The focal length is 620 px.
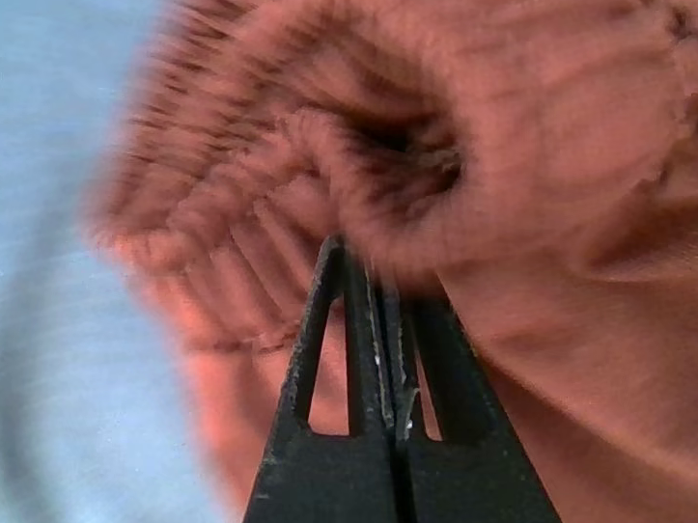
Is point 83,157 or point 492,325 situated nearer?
point 492,325

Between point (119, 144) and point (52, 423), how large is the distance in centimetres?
9.8

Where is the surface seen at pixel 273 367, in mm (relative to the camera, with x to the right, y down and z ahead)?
(-19, 27, 158)

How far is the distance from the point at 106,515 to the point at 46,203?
0.111m

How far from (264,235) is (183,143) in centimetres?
3.1

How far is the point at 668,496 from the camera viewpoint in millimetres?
141

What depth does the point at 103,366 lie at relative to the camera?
0.198m

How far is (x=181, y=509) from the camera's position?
0.676 ft

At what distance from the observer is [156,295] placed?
0.165 metres

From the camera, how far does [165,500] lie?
0.206 meters

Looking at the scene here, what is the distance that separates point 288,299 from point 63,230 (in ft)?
0.286

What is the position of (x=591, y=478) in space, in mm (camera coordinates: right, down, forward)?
(55, 49, 143)

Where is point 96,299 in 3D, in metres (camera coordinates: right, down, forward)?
(-0.080, 0.012, 0.193)

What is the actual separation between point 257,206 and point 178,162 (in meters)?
0.025

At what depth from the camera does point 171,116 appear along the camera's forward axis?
151 millimetres

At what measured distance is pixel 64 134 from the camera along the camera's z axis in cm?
18.5

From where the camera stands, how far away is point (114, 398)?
200 mm

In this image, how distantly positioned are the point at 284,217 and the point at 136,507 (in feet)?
0.418

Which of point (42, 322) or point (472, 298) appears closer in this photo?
point (472, 298)

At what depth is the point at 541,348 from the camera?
0.414 ft

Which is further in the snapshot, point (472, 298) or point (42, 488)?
point (42, 488)
